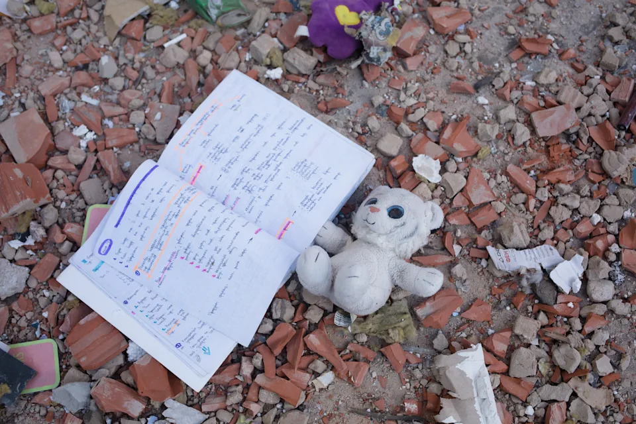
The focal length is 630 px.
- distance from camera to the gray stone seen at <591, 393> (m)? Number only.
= 0.815
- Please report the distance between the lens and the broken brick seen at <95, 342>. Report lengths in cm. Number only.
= 82.9
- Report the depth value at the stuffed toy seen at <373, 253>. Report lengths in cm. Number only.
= 78.1
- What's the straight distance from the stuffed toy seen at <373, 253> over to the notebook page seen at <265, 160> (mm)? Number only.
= 225
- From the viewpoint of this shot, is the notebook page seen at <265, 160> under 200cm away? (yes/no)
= yes
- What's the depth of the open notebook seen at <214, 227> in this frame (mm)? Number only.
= 845
